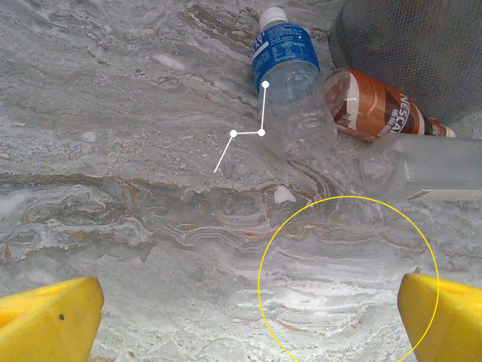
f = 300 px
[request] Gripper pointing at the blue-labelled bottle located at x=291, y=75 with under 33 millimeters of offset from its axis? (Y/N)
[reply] N.
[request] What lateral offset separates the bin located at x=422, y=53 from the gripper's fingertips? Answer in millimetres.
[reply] Right: 172 millimeters.
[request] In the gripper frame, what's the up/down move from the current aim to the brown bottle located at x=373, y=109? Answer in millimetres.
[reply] Up: 13 millimeters.
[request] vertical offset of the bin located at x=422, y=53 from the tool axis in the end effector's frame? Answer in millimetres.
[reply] Up: 61 millimeters.
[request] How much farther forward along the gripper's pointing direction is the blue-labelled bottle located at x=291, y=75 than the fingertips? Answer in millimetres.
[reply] 210 millimeters.
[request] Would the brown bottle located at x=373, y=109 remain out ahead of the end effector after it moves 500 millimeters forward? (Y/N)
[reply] N.
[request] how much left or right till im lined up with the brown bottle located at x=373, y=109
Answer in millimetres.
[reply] Right: 118 millimeters.
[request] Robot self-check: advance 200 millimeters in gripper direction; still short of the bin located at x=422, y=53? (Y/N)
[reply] Y.
